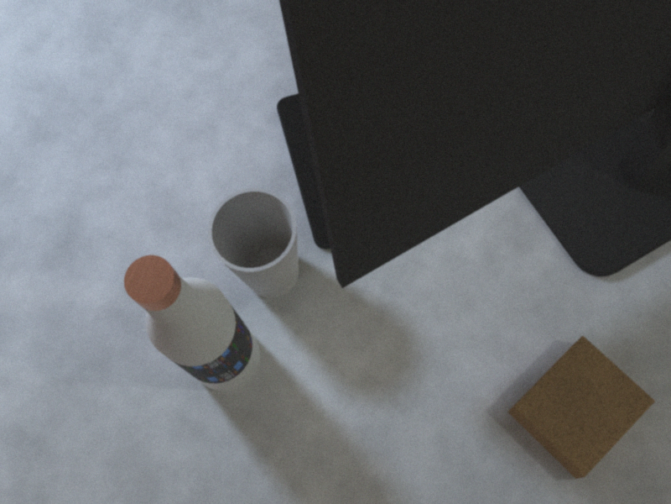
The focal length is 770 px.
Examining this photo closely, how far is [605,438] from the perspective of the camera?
0.598m

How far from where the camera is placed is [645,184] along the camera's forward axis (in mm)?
688

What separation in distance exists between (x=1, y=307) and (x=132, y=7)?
13.12 inches

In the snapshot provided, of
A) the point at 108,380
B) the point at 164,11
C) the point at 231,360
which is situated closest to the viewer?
the point at 231,360

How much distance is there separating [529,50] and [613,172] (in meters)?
0.346

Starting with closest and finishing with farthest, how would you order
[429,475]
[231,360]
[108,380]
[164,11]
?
[231,360]
[429,475]
[108,380]
[164,11]

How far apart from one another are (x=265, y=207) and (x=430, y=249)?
0.529 feet

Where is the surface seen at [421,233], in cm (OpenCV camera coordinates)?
(6.2, -1.3, 55.5)

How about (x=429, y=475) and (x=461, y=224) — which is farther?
(x=461, y=224)

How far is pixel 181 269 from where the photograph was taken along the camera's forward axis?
0.700 m

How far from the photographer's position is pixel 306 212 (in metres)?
0.703

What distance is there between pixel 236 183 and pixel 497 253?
0.250 meters

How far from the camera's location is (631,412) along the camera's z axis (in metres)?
0.603

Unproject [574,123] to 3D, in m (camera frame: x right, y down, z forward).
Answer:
(0.164, -0.088, 0.526)

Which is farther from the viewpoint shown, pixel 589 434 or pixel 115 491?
pixel 115 491

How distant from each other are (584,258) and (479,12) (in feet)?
1.288

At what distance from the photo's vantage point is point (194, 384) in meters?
0.664

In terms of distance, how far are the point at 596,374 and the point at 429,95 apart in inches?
13.52

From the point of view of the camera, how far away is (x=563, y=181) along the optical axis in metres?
0.694

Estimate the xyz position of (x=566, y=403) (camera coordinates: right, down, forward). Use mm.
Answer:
(184, 120, 609)

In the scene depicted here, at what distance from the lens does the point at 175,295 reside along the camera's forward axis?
1.513 ft

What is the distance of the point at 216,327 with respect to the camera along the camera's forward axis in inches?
20.67
